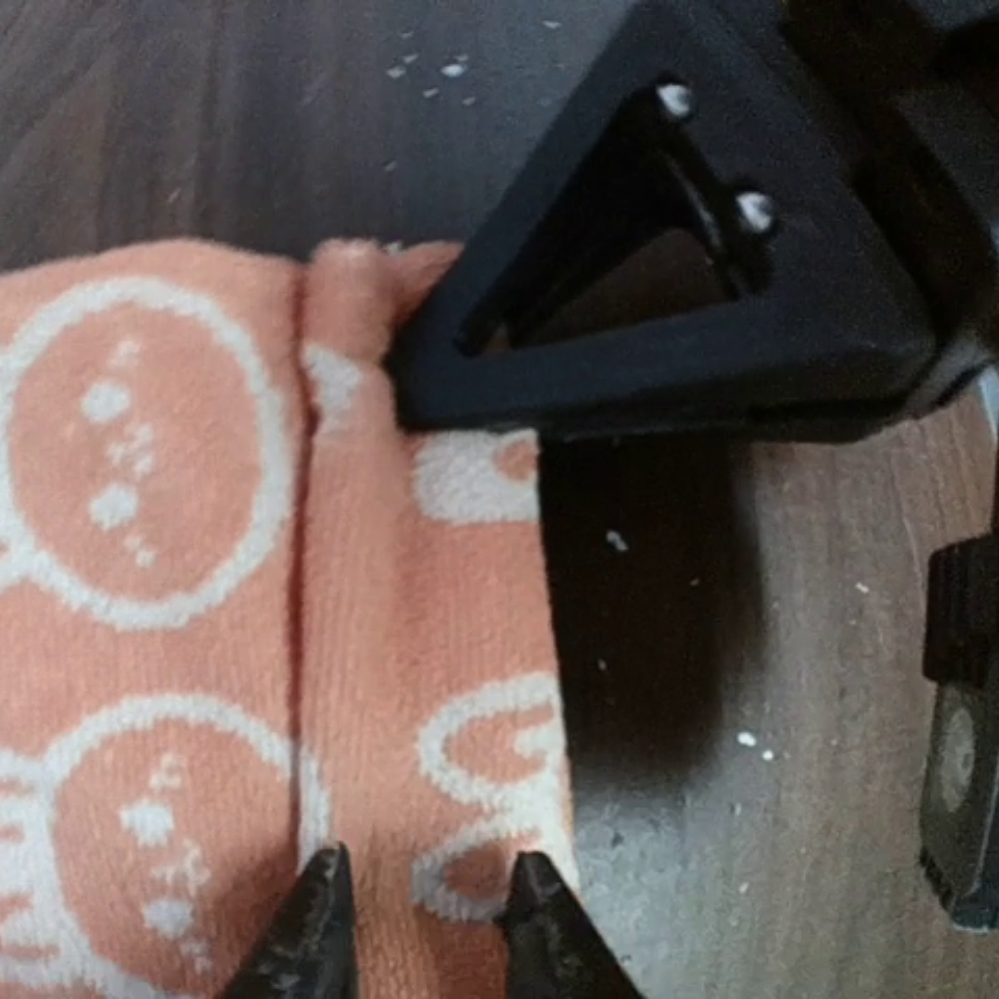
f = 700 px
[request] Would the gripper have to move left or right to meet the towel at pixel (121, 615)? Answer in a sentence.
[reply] Relative to the end effector, the towel at pixel (121, 615) falls on the left.
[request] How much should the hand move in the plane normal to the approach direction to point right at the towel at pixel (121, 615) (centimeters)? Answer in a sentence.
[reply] To line the gripper up with the towel at pixel (121, 615) in its own frame, it should move 4.8 centimeters left and 3.2 centimeters up.
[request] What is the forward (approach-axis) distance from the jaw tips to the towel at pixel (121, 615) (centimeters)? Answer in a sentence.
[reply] The remaining forward travel before the fingers are even with the towel at pixel (121, 615) is 2.2 centimeters.
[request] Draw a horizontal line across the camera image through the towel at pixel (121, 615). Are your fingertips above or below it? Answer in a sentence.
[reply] In the camera image, the fingertips are below the towel at pixel (121, 615).
